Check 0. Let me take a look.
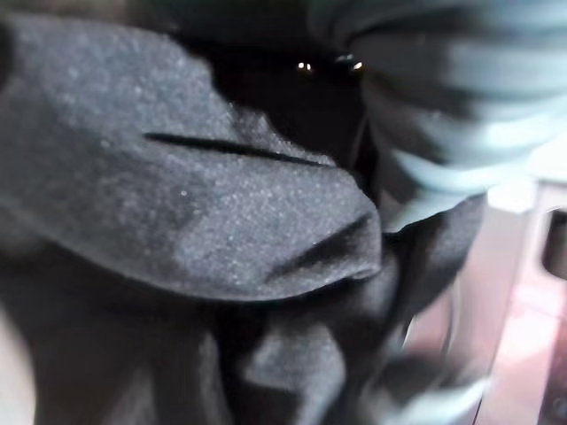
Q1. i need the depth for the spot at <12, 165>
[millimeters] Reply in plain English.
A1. The spot at <12, 165> sits 61 millimetres from the camera.

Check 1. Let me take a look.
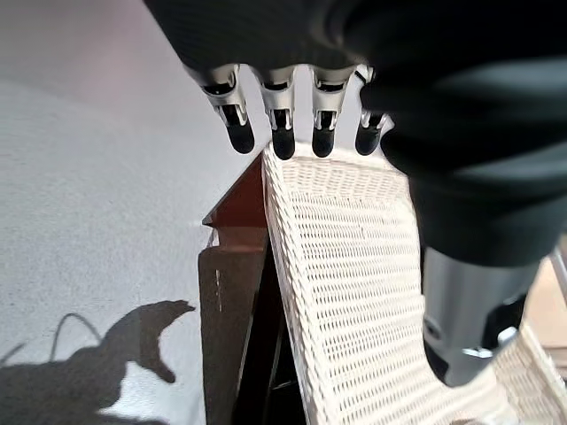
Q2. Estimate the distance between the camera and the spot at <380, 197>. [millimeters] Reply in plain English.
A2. Seen from the camera, the spot at <380, 197> lies at a depth of 411 millimetres.

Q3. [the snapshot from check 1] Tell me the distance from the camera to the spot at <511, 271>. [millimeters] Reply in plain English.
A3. The spot at <511, 271> sits 64 millimetres from the camera.

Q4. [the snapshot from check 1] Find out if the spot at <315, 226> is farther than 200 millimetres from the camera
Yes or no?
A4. yes

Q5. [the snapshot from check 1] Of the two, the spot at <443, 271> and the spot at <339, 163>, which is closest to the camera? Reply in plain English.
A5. Comparing the spot at <443, 271> with the spot at <339, 163>, the nearer to the camera is the spot at <443, 271>.

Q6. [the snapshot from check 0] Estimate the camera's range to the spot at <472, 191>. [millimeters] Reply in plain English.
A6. The distance between the lens and the spot at <472, 191> is 68 millimetres.

